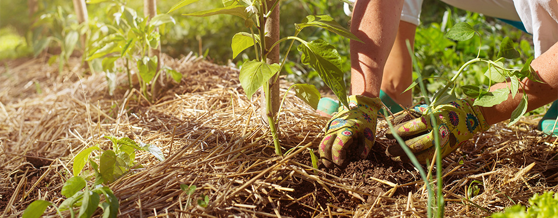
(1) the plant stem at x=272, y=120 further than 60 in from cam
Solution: Nope.
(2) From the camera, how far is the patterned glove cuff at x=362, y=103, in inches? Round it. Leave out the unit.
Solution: 36
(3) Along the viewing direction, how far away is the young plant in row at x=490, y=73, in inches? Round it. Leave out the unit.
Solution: 34
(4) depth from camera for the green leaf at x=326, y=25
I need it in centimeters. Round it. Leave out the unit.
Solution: 79
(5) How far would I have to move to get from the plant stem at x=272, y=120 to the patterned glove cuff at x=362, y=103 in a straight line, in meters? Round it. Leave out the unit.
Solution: 0.20
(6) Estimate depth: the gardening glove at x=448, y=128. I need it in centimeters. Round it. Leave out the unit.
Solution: 87
